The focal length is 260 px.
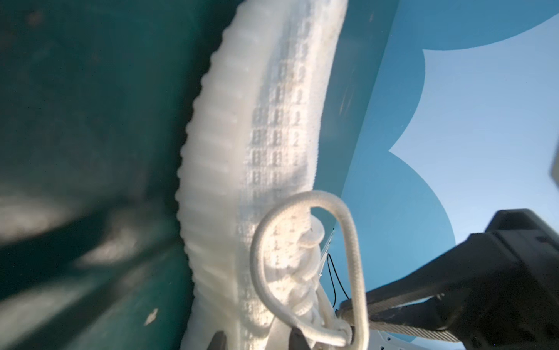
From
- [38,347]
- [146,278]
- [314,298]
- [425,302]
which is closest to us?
[38,347]

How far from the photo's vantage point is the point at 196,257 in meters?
0.100

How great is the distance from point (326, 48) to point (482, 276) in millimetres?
117

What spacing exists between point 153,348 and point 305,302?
2.76 inches

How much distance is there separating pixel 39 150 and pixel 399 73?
2.187ft

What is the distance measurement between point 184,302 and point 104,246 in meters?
0.063

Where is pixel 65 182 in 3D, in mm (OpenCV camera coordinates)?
(-51, 2, 58)

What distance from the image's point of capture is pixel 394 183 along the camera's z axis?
677mm

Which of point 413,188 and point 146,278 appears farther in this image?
point 413,188

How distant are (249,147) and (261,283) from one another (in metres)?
0.046

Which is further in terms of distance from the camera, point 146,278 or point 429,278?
point 429,278

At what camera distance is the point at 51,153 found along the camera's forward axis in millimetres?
53

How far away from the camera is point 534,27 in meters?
0.521

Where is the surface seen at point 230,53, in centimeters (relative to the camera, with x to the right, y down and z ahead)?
(-1.5, -3.5, 8.1)

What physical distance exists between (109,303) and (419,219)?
73.1 cm

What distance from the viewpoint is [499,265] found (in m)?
0.125

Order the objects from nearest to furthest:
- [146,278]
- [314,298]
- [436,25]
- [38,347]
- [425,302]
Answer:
1. [38,347]
2. [146,278]
3. [314,298]
4. [425,302]
5. [436,25]

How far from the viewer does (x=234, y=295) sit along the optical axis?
0.328 feet

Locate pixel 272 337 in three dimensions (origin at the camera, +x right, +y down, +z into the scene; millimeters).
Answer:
(-3, 65, 110)

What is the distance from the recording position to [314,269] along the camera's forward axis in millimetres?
110

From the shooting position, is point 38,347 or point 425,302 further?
point 425,302

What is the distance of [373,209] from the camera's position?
0.716 metres

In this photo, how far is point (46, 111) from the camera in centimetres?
5.1
